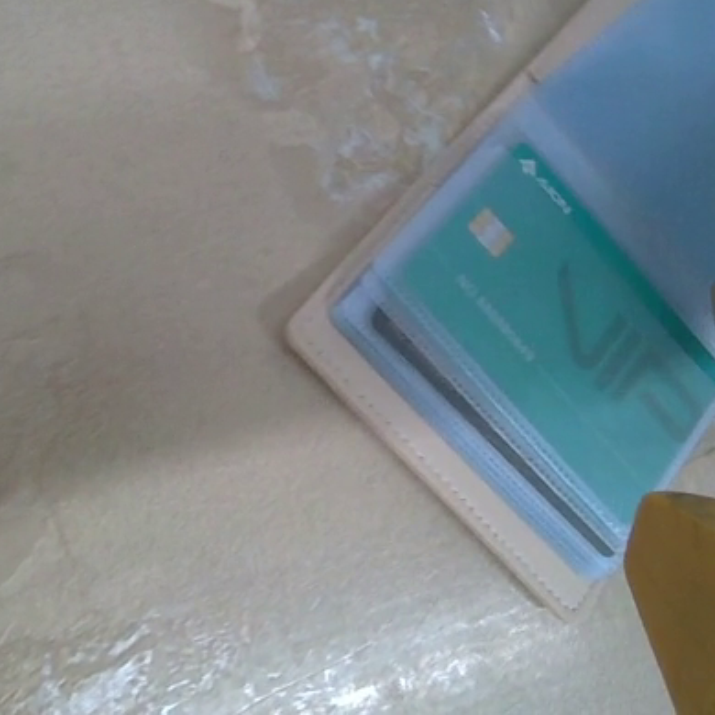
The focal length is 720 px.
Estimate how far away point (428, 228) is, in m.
0.175
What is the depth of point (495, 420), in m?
0.176
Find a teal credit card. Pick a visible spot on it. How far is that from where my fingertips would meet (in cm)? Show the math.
Where the fingertips would meet: pixel (266, 531), depth ≈ 9.4 cm
Teal credit card: pixel (561, 340), depth ≈ 18.0 cm
Forward = object depth − fingertip depth = 18.0 − 9.4 = 8.6 cm
Right of the fingertips ≈ 7.5 cm
Down from the fingertips ≈ -1.7 cm
Distance = √(forward² + right² + down²) = √(8.6² + 7.5² + (-1.7)²) = 11.5 cm
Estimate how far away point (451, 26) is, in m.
0.198
